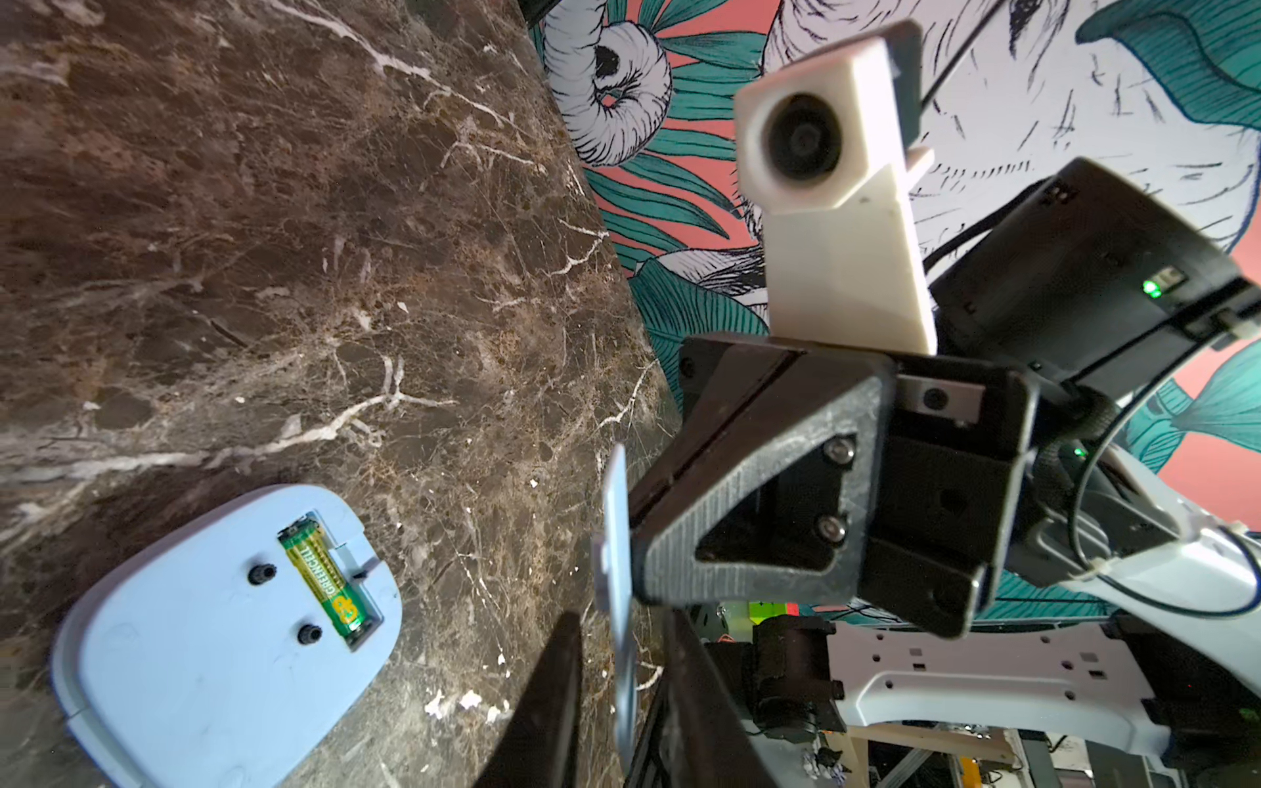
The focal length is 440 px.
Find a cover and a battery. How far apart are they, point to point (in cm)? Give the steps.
Cover: at (619, 545), depth ≈ 8.4 cm
Battery: at (328, 579), depth ≈ 18.7 cm
Gap in the image plane ≈ 13.3 cm
Depth gap = 18.7 - 8.4 = 10.3 cm
Distance = sqrt(gap in the image plane^2 + depth gap^2) = sqrt(13.3^2 + 10.3^2) = 16.8 cm
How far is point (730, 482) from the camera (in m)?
0.100
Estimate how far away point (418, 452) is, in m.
0.280
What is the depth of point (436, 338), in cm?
31.7
